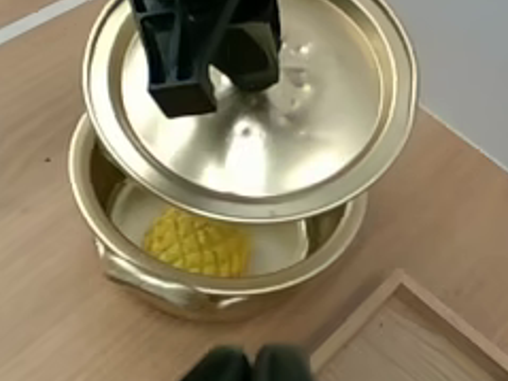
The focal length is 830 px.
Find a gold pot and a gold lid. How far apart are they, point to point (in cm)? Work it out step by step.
Gold pot: pixel (328, 239), depth ≈ 44.6 cm
Gold lid: pixel (290, 150), depth ≈ 41.6 cm
Gap across the image ≈ 5.1 cm
Depth gap = 44.6 − 41.6 = 3.0 cm
Total distance = √(gap across the image² + depth gap²) = √(5.1² + 3.0²) = 5.9 cm
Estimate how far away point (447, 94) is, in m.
0.609
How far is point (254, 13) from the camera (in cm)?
34.7
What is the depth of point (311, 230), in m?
0.461
